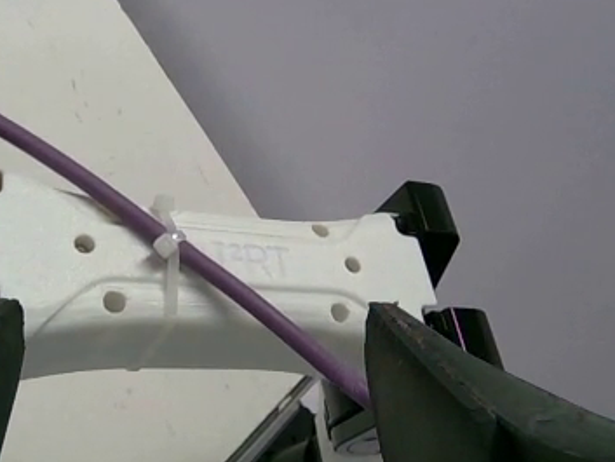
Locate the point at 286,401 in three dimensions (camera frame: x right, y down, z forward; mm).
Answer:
(-24, 185, 741)

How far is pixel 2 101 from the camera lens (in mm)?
624

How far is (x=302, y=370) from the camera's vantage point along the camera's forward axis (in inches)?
11.15

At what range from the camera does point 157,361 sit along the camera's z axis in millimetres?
245

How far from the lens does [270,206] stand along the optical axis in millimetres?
907

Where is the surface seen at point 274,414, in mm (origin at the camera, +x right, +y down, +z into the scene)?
(-36, 192, 719)

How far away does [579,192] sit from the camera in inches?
29.61

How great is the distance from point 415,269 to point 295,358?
0.062 metres

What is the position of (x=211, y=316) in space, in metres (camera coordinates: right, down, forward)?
(-0.034, 0.030, 0.236)

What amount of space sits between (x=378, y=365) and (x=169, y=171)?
66.0cm

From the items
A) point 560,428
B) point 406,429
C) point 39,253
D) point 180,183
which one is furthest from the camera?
point 180,183

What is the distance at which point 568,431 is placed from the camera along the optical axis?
0.081m

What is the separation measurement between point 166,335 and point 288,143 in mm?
654

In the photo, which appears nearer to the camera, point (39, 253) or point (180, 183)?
point (39, 253)

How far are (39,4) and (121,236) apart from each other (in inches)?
24.09

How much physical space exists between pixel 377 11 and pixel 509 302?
0.362 metres

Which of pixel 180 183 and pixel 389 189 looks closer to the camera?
pixel 180 183

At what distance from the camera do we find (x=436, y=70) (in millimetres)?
775

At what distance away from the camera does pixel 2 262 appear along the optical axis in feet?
0.658

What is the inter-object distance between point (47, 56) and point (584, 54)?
1.795ft

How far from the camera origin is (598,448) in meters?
0.073

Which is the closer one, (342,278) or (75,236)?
(75,236)

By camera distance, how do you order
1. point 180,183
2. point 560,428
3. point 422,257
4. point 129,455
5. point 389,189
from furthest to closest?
point 389,189 > point 180,183 > point 129,455 > point 422,257 > point 560,428
